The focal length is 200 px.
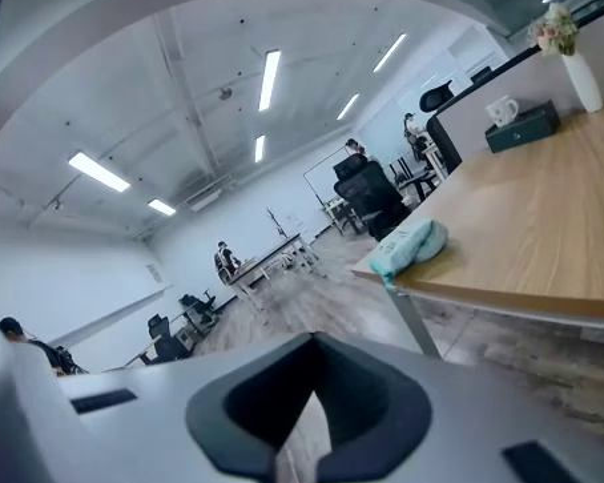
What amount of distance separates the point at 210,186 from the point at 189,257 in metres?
1.93

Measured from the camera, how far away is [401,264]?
30.8cm

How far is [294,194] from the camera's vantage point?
5.34m

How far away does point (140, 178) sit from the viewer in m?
3.16

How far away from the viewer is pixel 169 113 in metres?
2.38

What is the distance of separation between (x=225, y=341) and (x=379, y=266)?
3188 mm

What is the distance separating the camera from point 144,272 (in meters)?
4.10

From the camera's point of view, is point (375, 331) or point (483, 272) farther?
point (375, 331)

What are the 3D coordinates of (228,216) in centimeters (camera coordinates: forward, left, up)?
(511.3, 195.9, 65.8)

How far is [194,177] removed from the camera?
453.1 cm

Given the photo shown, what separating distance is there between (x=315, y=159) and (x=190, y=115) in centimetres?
357.2

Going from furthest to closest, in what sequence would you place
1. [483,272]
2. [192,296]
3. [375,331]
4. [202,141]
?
1. [192,296]
2. [202,141]
3. [375,331]
4. [483,272]

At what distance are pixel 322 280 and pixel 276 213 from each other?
2.98 meters

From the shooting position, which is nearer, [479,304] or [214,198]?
[479,304]

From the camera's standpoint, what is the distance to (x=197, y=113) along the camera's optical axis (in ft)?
9.06

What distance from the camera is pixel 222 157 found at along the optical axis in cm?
464.4

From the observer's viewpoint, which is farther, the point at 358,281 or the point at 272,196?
the point at 272,196

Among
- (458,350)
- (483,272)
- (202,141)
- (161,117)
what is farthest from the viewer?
(202,141)

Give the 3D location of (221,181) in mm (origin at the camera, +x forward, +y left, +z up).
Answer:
(4957, 2135, 1561)

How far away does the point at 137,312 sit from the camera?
327.1 cm

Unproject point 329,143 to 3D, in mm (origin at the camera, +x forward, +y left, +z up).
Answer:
(5412, -781, 2887)

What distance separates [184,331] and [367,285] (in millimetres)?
3630

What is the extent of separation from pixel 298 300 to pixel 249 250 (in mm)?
2856
